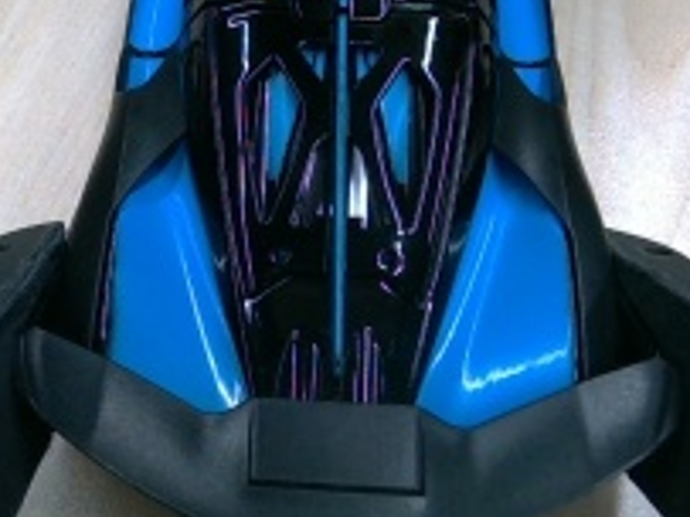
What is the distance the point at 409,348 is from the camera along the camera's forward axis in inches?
2.91

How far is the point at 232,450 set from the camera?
0.065 metres

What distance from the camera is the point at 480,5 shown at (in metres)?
0.088

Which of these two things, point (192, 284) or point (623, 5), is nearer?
point (192, 284)

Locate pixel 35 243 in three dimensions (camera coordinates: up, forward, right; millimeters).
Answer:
(2, 81, -35)

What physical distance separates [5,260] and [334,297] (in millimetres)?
36

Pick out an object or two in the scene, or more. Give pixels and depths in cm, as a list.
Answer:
- car [338, 154]: 7.9 cm

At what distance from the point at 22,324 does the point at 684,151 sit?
108 mm

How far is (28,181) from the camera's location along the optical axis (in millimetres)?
120

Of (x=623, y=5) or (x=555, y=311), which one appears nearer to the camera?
(x=555, y=311)

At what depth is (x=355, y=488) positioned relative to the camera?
2.54 inches

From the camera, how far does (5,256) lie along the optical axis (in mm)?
78

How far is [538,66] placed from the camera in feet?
0.293

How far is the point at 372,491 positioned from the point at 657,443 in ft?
0.091

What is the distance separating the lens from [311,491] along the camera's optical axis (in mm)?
64

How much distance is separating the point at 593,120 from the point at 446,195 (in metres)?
0.062

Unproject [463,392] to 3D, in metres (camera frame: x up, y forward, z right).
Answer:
(-0.013, 0.073, 0.011)
